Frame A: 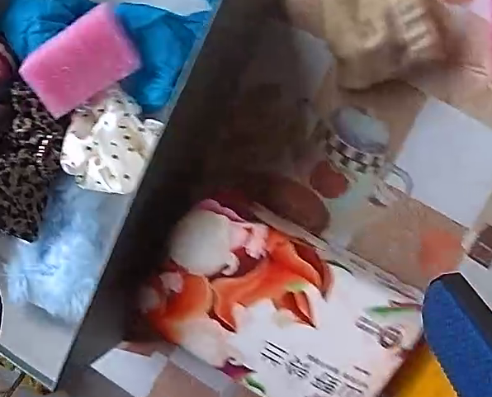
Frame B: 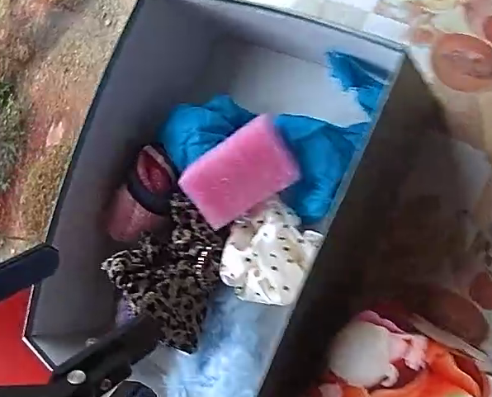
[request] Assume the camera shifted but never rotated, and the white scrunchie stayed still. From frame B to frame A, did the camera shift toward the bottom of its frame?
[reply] yes
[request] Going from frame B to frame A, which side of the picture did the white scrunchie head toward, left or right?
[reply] left
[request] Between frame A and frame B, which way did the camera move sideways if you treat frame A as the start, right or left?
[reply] left
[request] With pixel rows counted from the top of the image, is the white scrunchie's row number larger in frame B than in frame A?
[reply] yes
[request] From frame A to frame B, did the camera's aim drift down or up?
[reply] up
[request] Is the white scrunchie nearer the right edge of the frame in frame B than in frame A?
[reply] yes
